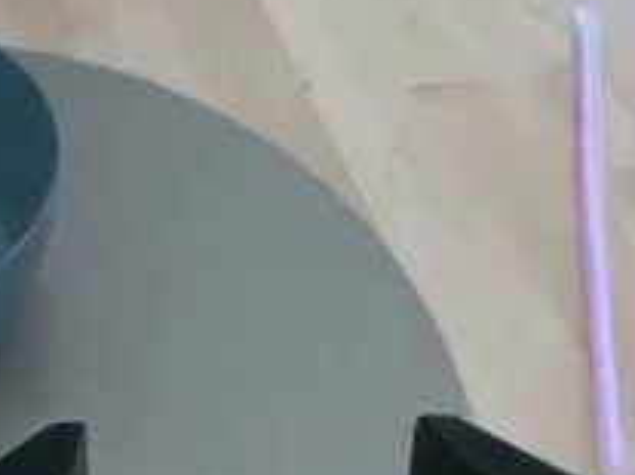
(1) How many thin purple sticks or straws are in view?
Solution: There is one thin purple stick or straw.
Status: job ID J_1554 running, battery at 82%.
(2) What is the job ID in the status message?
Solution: J_1554
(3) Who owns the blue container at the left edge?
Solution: The photo can't show that.
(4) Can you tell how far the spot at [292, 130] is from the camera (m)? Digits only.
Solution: 0.429
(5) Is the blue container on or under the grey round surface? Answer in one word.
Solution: On
